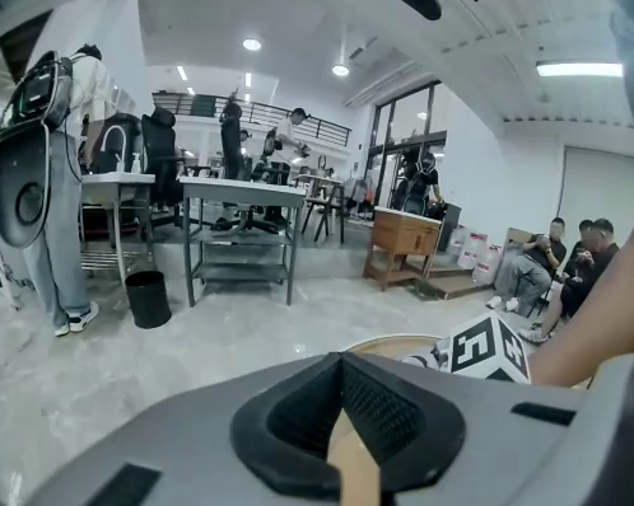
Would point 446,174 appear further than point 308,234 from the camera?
Yes

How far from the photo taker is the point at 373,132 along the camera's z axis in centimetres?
598.7

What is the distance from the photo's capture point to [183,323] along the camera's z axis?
952mm

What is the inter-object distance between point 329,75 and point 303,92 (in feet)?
3.507

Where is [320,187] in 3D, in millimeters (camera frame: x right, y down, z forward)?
(32, -830, 2358)

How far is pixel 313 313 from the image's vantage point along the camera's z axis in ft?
4.164

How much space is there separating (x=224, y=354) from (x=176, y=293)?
0.721m

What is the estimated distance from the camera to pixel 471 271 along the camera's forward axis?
7.306 ft

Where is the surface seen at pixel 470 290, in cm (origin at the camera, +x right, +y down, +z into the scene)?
(178.1, 44.7, 182.3)

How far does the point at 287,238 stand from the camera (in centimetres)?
144.8

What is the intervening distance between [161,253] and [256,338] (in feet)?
3.451

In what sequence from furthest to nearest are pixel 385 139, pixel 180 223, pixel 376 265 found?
1. pixel 385 139
2. pixel 376 265
3. pixel 180 223

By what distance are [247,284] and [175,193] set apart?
3.232 feet

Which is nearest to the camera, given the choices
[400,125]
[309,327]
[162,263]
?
[309,327]

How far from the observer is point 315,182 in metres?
2.366

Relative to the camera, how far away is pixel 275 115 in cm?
588.1

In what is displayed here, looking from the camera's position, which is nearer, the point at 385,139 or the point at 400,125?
the point at 400,125

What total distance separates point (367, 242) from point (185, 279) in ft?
6.590

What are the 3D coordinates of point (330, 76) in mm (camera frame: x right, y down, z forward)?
(317, -6079, 5238)

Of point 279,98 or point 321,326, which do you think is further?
point 279,98

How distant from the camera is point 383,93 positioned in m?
4.842

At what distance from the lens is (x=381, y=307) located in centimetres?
145.7

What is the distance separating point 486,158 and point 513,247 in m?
1.889
